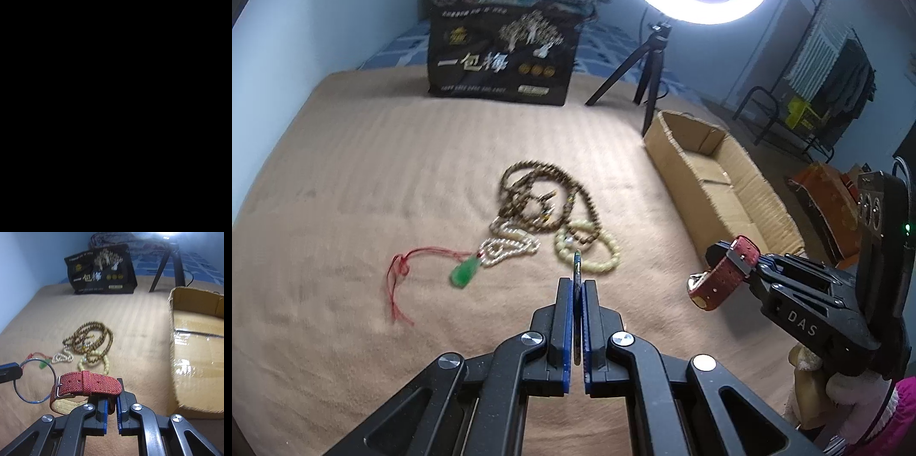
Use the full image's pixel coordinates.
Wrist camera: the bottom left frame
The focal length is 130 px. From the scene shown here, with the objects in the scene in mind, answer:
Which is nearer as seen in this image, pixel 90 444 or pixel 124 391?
pixel 124 391

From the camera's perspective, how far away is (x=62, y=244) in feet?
2.156

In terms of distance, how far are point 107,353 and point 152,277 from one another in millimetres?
387

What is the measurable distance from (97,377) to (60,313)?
36.0 cm

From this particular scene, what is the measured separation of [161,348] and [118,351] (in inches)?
3.21

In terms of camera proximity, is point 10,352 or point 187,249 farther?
point 187,249

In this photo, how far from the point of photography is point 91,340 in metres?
0.282

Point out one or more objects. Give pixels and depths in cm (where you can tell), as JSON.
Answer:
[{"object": "open cardboard box", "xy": [215, 352], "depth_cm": 19.1}, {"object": "red woven watch strap", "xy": [87, 385], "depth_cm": 8.3}, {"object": "thin blue bangle", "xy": [34, 382]}]

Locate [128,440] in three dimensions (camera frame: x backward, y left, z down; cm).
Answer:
(-13.9, -2.3, 12.9)

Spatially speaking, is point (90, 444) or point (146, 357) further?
point (146, 357)

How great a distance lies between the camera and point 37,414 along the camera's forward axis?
0.600 ft

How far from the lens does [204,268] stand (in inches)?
22.45

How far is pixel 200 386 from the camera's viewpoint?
158 mm

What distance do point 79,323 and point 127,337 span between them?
13.8 cm

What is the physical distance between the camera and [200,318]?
10.01 inches

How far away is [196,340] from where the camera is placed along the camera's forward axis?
8.58 inches

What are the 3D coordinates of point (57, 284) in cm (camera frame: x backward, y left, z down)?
(-60.7, 29.2, -32.0)

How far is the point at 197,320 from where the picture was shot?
0.823ft
